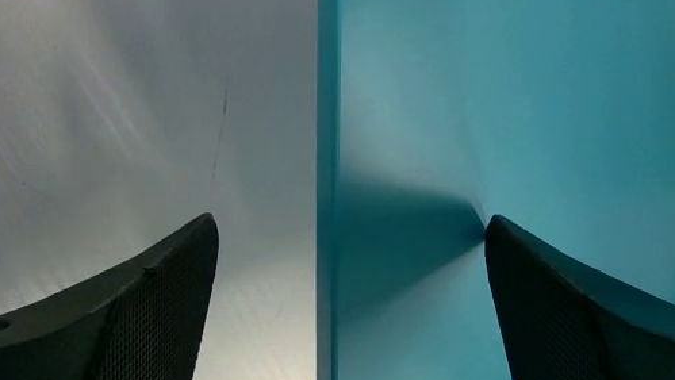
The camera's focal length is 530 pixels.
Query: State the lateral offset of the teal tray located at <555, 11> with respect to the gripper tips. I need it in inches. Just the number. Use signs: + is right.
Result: +2
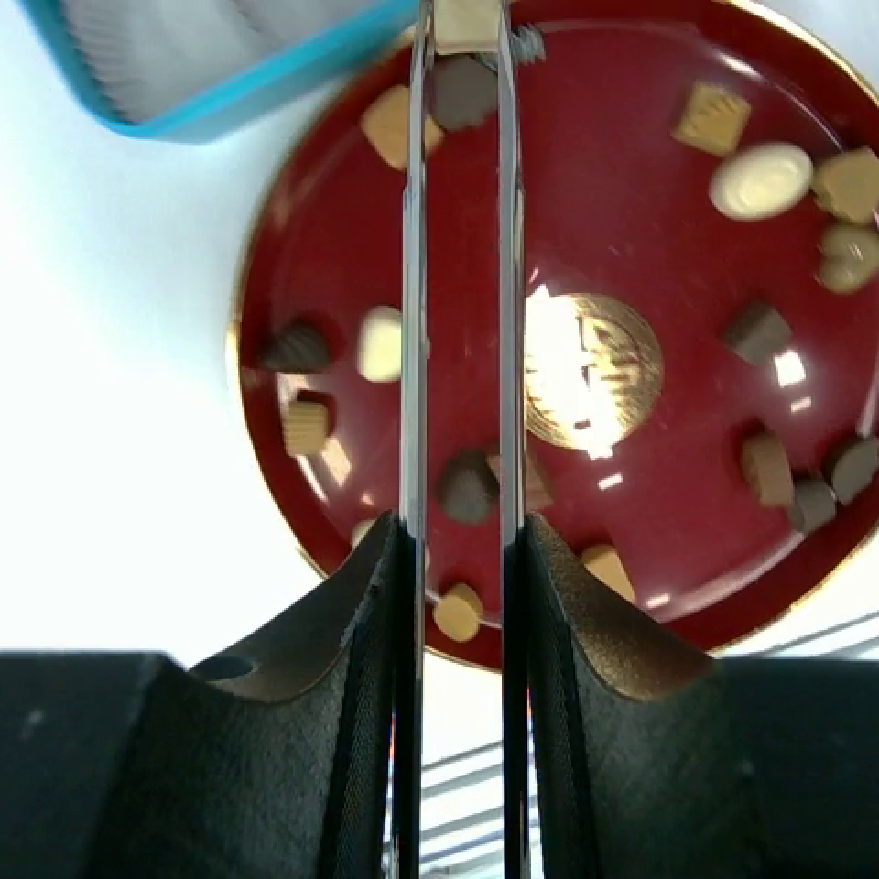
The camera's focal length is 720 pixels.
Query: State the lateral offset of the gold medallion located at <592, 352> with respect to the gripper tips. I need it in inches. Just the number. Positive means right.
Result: +2
